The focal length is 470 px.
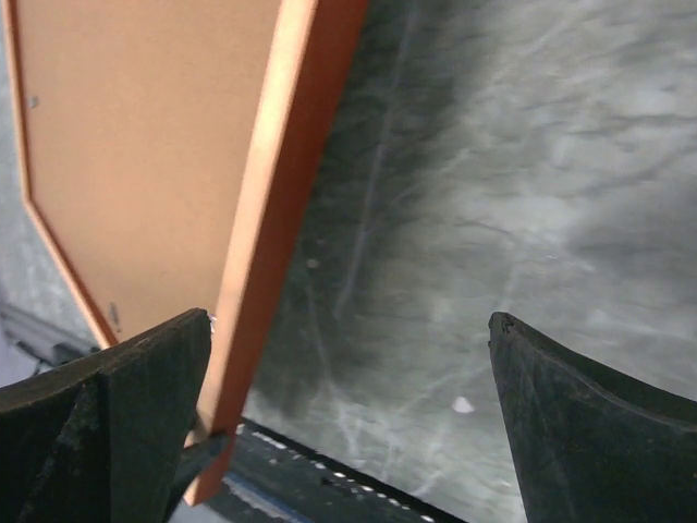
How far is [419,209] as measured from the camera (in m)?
0.207

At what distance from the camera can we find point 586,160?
0.159 meters

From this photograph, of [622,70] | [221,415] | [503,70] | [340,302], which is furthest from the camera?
[340,302]

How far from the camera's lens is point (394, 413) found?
25.6 centimetres

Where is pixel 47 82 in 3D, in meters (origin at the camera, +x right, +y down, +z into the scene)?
(-0.223, -0.133, 0.355)

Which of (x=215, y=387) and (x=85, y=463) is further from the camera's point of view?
(x=215, y=387)

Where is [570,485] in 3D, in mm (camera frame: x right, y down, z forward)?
(42, 42, 87)

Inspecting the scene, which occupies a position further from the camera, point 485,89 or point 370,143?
point 370,143

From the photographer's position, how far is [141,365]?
10.4cm

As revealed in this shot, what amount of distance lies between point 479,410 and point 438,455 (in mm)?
43

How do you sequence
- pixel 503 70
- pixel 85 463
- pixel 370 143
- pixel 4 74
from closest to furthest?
pixel 85 463 < pixel 503 70 < pixel 370 143 < pixel 4 74

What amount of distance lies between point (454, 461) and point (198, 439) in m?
0.130

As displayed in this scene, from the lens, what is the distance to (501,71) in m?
0.168

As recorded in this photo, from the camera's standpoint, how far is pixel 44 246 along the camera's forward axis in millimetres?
504

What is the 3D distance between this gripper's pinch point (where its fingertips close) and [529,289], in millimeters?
82

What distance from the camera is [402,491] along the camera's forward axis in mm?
273

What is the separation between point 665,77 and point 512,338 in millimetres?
95

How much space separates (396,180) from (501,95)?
58mm

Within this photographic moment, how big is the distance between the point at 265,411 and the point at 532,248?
0.760ft

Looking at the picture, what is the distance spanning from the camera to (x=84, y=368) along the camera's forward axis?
0.095 m

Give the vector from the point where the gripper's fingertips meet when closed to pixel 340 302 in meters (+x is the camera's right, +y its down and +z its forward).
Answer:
(-0.004, 0.004, 0.106)

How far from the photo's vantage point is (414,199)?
207mm

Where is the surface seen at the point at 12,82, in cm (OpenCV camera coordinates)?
(-27.6, -14.7, 39.5)

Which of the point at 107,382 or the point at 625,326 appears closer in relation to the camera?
the point at 107,382

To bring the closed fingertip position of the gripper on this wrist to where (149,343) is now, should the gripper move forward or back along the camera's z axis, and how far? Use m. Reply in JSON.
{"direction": "back", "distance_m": 0.038}

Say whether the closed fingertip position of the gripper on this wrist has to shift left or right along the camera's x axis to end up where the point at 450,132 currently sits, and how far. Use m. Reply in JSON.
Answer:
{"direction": "right", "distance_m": 0.041}

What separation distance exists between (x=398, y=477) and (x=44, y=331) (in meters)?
0.518
